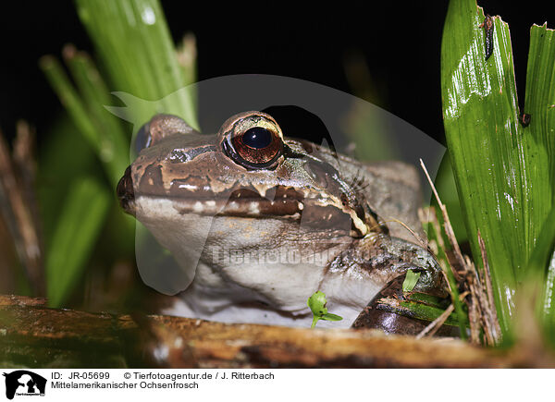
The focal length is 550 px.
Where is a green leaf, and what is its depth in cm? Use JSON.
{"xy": [75, 237], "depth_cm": 13.4}
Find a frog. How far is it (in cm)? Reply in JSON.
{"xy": [277, 219], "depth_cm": 10.2}
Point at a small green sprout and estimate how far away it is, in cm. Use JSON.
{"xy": [320, 309], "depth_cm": 10.2}
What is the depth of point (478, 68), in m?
0.087
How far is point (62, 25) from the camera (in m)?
0.151
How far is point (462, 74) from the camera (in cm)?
8.8
